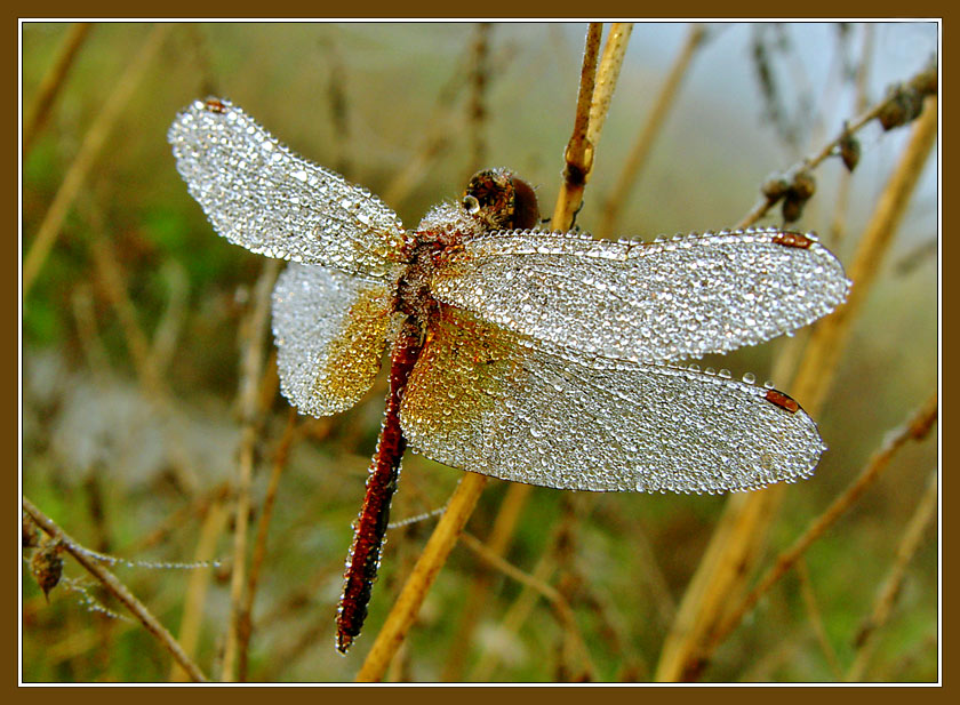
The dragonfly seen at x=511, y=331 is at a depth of 61 millimetres.
